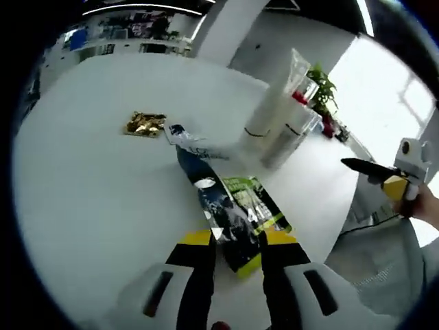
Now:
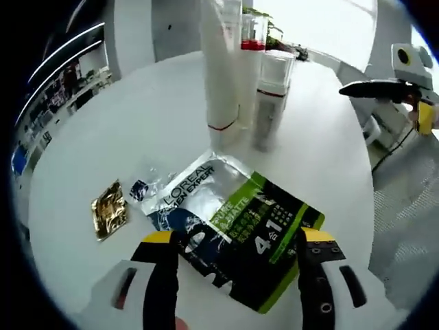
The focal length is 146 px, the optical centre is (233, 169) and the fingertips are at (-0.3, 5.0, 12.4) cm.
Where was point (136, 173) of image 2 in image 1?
[180, 120]
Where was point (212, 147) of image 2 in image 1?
[237, 144]
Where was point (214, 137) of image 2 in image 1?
[243, 137]
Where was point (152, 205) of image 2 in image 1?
[180, 143]
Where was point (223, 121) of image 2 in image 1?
[255, 130]
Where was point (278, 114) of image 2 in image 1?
[289, 145]
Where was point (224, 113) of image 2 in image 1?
[258, 127]
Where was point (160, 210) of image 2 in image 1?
[187, 150]
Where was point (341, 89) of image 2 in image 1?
[344, 159]
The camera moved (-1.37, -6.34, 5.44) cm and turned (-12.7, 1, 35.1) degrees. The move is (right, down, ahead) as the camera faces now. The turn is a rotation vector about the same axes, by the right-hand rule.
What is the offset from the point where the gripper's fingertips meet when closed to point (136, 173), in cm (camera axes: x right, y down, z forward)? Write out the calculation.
Match in image 1: (180, 120)
Lens distortion: significant, but it mostly cancels in the depth
Corrected for the turn = (180, 120) rotated by (12.7, -1, -35.1) degrees = (143, 128)
Parallax in y = 128 − 173 = -45 px
Pixels from centre = 128 − 169 = -41 px
Depth = (focal length × move down − pixels from centre × move ahead) ÷ parallax = (146 × (-6.34) − (-41) × 5.44) ÷ (-45) = (-925.64 − (-223.04)) ÷ (-45) = -702.6 ÷ (-45) = 15.6 cm
Right of the camera ≈ -12.6 cm
Down from the camera ≈ 0.6 cm
From the fingertips = (right, down, depth) − fingertips = (-12.6, 0.6, 15.6) − (-0.3, 5.0, 12.4) = (-12.3, -4.4, 3.2) cm
Between the fingers? no
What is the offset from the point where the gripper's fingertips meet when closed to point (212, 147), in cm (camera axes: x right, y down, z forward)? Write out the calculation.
Match in image 1: (237, 144)
Lens distortion: small
Corrected for the turn = (237, 144) rotated by (12.7, -1, -35.1) degrees = (209, 114)
Parallax in y = 114 − 147 = -33 px
Pixels from centre = 114 − 169 = -55 px
Depth = (focal length × move down − pixels from centre × move ahead) ÷ parallax = (146 × (-6.34) − (-55) × 5.44) ÷ (-33) = (-925.64 − (-299.2)) ÷ (-33) = -626.44 ÷ (-33) = 19.0 cm
Right of the camera = (x − centre x) × depth ÷ focal length = (212 − 233) × 19.0 ÷ 146 = -2.7 cm
Down from the camera = (y − centre y) × depth ÷ focal length = (147 − 169) × 19.0 ÷ 146 = -2.9 cm
From the fingertips = (right, down, depth) − fingertips = (-2.7, -2.9, 19.0) − (-0.3, 5.0, 12.4) = (-2.4, -7.9, 6.6) cm
Between the fingers? no
